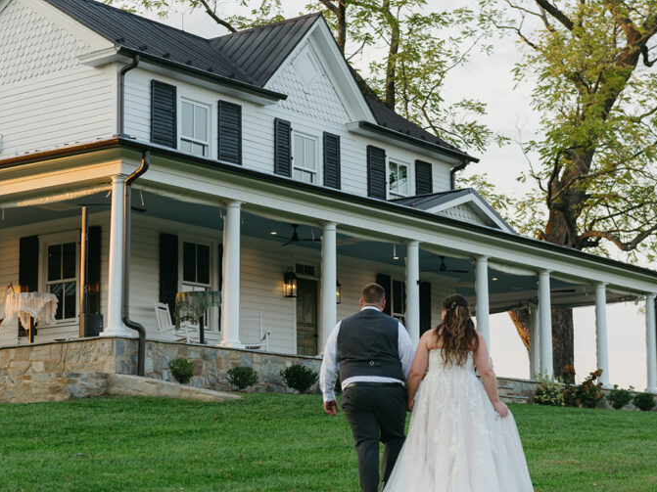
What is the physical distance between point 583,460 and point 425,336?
498cm

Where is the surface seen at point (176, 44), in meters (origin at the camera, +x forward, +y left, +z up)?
(24.96, 3.26, 4.33)

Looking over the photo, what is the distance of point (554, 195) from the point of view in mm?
34105

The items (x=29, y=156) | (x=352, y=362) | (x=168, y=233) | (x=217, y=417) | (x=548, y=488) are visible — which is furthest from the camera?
(x=168, y=233)

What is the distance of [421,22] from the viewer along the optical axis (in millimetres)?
37660

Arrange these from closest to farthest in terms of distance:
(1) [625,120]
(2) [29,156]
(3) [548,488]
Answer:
1. (3) [548,488]
2. (2) [29,156]
3. (1) [625,120]

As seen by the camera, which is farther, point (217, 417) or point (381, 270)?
point (381, 270)

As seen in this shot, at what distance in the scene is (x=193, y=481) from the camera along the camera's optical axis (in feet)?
34.3

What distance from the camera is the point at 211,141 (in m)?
23.5

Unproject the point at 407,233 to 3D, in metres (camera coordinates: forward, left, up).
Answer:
(23.56, -1.61, 0.26)

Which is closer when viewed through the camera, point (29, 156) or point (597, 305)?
point (29, 156)

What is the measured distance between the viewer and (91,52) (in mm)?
22080

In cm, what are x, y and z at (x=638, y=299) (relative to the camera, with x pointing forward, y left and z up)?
(3142, -846, -147)

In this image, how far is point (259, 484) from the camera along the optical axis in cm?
1040

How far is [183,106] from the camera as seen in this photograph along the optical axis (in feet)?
76.0

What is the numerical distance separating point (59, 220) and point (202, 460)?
12.1 metres

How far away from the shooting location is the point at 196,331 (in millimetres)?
22862

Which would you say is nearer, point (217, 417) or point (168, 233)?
point (217, 417)

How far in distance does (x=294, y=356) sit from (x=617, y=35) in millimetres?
19607

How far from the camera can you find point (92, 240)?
22.0 m

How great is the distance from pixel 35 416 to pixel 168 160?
5336mm

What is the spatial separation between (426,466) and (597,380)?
20.2 m

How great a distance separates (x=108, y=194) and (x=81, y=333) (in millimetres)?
2508
